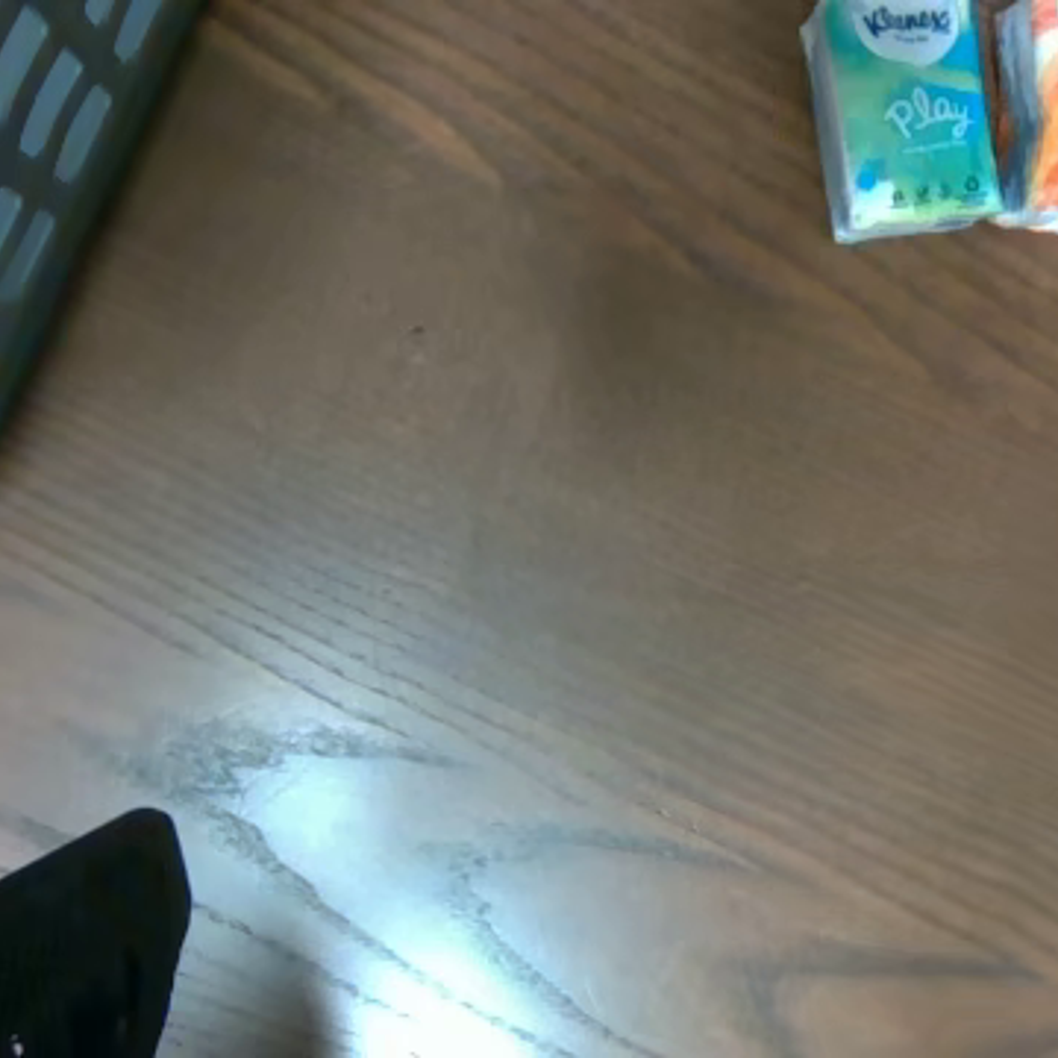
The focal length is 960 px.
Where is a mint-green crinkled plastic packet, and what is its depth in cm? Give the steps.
Position in the image: (897, 57)
Edges: (818, 124), (987, 100)
Span in pixels = sqrt((987 - 818)**2 + (124 - 100)**2) = 171 px
Physical span ~ 5.4 cm
Distance from the camera = focal length * physical span / span in pixels = 960 * 5.4 / 171 = 30.3 cm
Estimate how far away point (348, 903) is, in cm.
31.8
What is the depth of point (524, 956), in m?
0.326
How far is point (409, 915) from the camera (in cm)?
32.1
